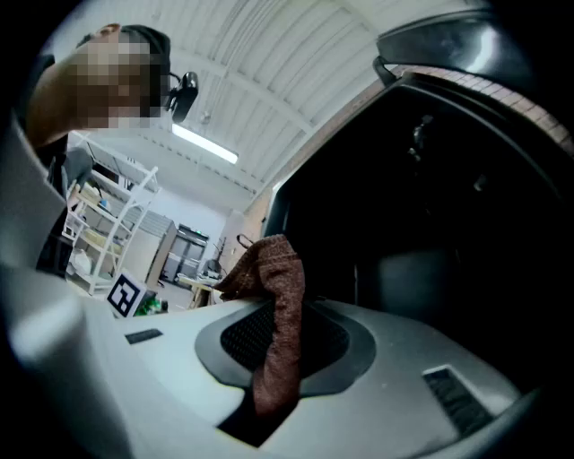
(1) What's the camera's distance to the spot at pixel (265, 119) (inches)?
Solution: 63.5in
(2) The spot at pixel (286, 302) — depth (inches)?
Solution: 3.7in
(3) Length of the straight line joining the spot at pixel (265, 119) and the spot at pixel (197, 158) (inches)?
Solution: 64.4in
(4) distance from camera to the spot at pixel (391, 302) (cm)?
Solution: 25.7cm
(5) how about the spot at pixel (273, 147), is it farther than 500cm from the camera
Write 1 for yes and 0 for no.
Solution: 0
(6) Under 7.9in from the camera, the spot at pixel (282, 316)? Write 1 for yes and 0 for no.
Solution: 1
